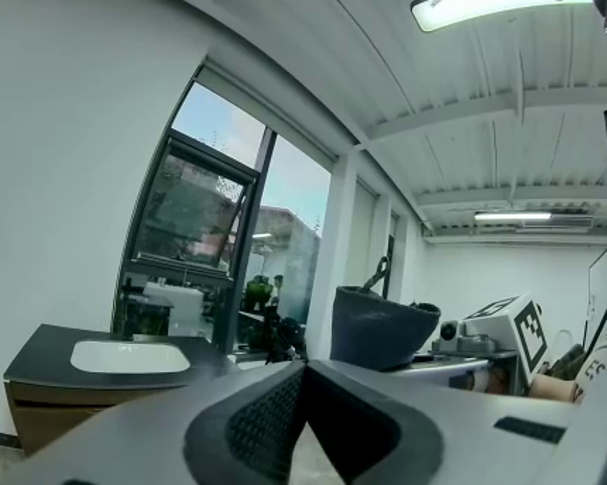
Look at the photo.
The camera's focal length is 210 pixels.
Prompt: The point at (338,127) closer than 5 metres to the lens? True or false?
Response: true

Prompt: Which sits in front relative to the camera, the point at (288,303) or the point at (168,175)?
Response: the point at (168,175)

Prompt: Compute the depth of the point at (316,296) in camera coordinates.
Response: 2.06 metres

Prompt: Quick sanity check: the point at (161,145) more than 2 metres out from the camera? True or false?
Response: false

Prompt: Farther one, the point at (122,267) or the point at (466,310)?
Response: the point at (466,310)

